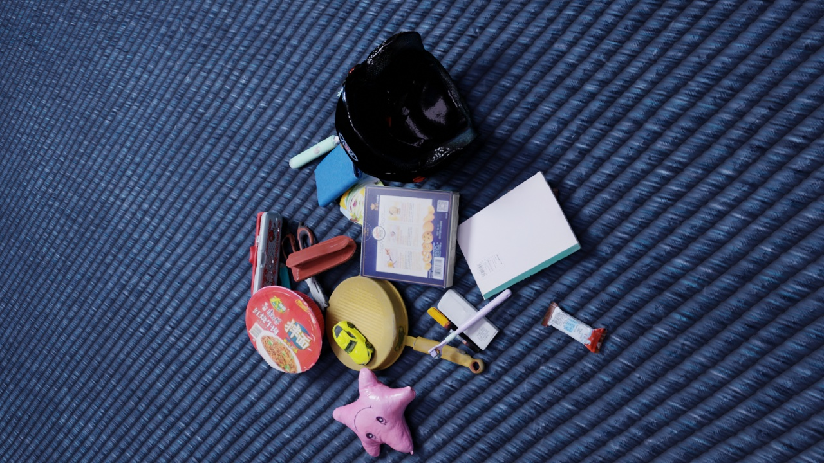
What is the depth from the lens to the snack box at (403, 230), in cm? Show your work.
Edge pixels: (410, 188), (410, 283)
Real span parallel to the image plane ~ 18.2 cm
Span in the image = 283 - 188 = 95 px
Focal length ~ 590 px
Distance from the camera = focal length * real span / span in the image = 590 * 18.2 / 95 = 113.0 cm
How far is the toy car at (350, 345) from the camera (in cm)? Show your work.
Edge pixels: (334, 325), (370, 360)
Real span parallel to the image plane ~ 9.9 cm
Span in the image = sqrt((370 - 334)**2 + (360 - 325)**2) = 50 px
Distance from the camera = focal length * real span / span in the image = 590 * 9.9 / 50 = 116.8 cm
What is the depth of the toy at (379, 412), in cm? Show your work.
Edge pixels: (372, 371), (372, 456)
Real span parallel to the image plane ~ 16.6 cm
Span in the image = 456 - 371 = 85 px
Distance from the camera = focal length * real span / span in the image = 590 * 16.6 / 85 = 115.2 cm
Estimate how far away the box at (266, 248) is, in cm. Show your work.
Edge pixels: (263, 212), (257, 291)
Real span parallel to the image plane ~ 17.8 cm
Span in the image = sqrt((263 - 257)**2 + (291 - 212)**2) = 79 px
Distance from the camera = focal length * real span / span in the image = 590 * 17.8 / 79 = 132.9 cm
